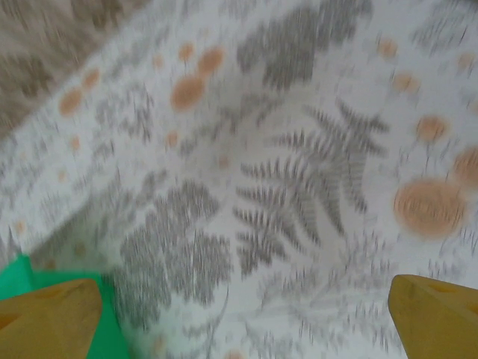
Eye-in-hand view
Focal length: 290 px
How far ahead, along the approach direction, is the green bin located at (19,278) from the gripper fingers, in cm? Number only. 8.7
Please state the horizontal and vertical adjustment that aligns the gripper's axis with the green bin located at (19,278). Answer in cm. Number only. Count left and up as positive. [15.8, -7.8]
